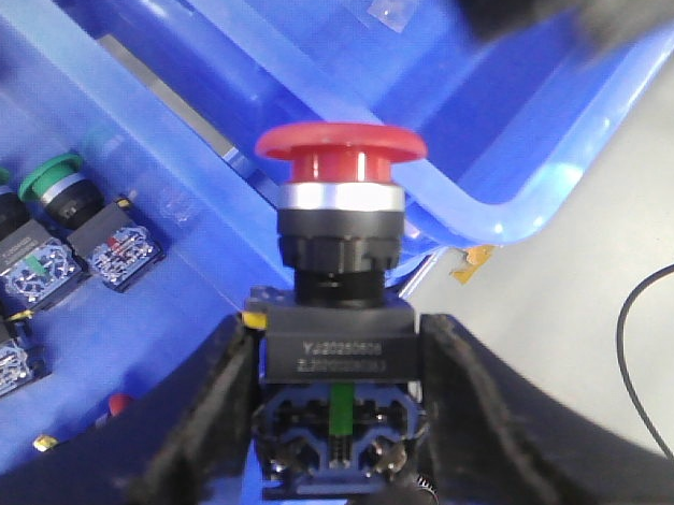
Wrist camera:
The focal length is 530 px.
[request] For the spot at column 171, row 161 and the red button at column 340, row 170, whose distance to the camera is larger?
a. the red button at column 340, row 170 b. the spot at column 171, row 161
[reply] b
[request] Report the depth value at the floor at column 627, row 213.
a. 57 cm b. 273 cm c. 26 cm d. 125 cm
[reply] d
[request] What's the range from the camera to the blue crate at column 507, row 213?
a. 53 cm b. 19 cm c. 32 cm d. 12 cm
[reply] b
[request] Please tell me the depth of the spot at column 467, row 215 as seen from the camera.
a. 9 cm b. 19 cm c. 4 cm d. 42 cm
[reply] b
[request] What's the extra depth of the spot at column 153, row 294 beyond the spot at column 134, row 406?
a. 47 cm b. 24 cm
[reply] b
